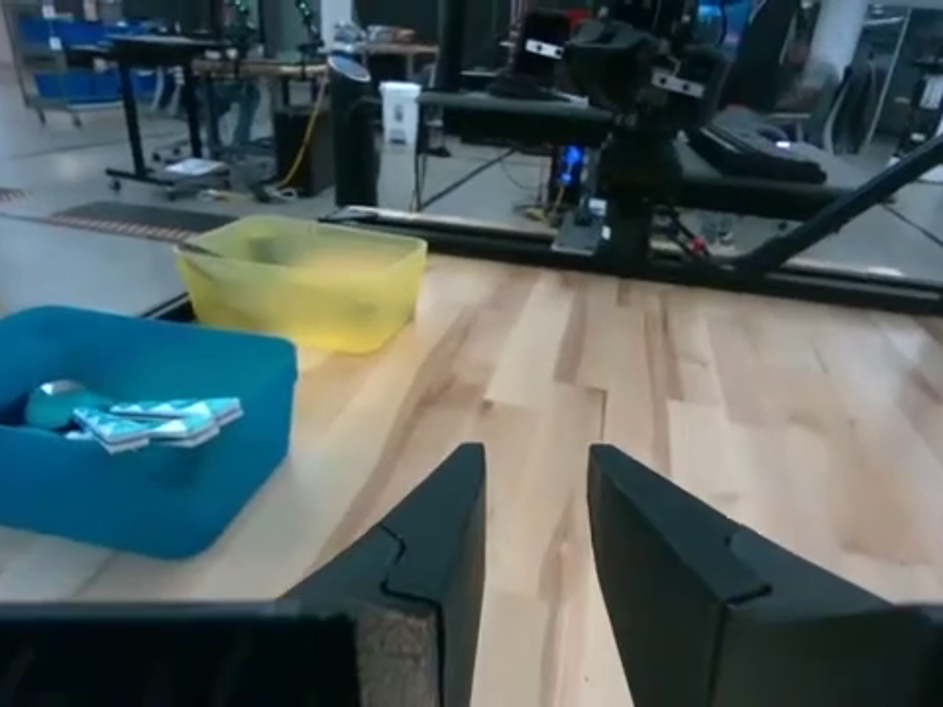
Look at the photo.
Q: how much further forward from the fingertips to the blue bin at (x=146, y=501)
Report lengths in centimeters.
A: approximately 14.9 cm
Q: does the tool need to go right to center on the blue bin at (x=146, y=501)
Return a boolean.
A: false
